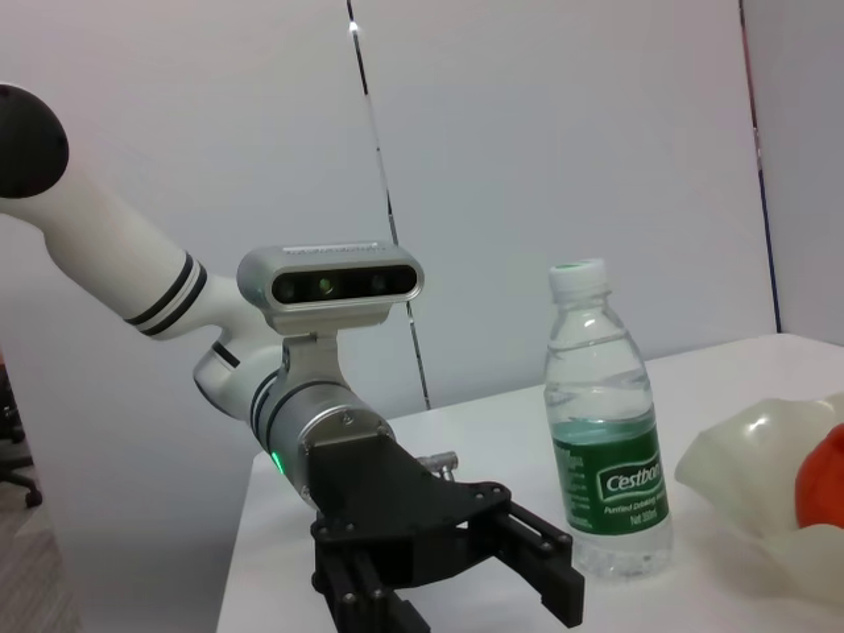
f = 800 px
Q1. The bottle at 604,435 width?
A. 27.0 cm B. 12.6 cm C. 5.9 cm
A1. C.

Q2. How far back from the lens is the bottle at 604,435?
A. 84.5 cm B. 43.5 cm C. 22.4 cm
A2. B.

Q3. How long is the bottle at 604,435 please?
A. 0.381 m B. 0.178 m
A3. B.

